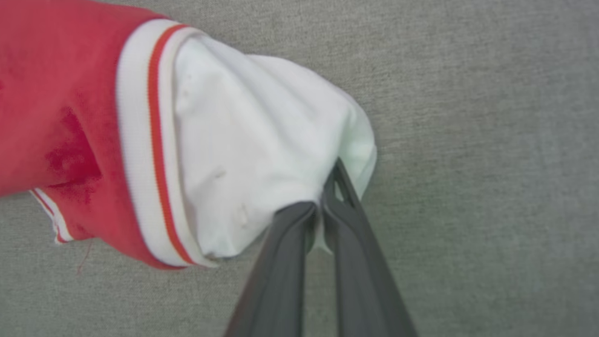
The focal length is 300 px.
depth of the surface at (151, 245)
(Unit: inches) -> 4.3 in.
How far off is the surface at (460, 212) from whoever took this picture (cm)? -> 12.5 cm.
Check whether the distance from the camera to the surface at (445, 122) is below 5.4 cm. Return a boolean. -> False
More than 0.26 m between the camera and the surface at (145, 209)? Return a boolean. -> False
